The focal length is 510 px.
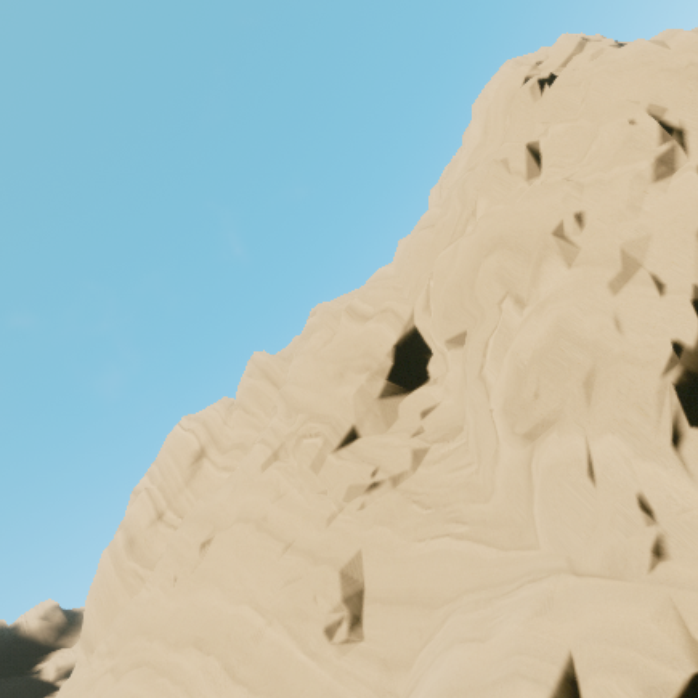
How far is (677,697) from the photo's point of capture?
25.5 ft

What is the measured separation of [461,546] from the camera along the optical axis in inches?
527

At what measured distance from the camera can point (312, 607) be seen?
14.6 meters

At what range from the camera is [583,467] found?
10549mm

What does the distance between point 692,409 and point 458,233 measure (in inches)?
357

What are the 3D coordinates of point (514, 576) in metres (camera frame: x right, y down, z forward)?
(3.48, 4.71, 11.44)

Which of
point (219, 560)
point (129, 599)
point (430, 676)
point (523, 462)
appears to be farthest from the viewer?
point (129, 599)

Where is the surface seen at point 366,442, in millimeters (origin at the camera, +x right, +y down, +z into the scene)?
(614, 3129, 18336)

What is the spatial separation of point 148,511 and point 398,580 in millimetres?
15341

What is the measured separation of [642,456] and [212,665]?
11.8 meters

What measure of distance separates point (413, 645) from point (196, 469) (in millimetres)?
16155

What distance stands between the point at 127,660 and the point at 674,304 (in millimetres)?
18548

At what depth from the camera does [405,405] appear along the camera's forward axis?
1825 cm

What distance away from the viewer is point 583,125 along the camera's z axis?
47.0 feet

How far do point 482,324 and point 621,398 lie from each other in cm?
458

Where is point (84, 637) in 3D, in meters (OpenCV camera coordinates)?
(-11.16, 11.99, 23.41)

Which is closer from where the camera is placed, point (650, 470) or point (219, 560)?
point (650, 470)

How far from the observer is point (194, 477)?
25.9 meters

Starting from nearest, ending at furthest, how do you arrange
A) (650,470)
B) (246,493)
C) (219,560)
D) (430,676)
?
1. (650,470)
2. (430,676)
3. (219,560)
4. (246,493)

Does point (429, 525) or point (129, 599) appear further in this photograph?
point (129, 599)

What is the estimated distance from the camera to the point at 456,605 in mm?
12017

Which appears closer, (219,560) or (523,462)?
(523,462)

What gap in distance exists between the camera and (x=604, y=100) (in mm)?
14152
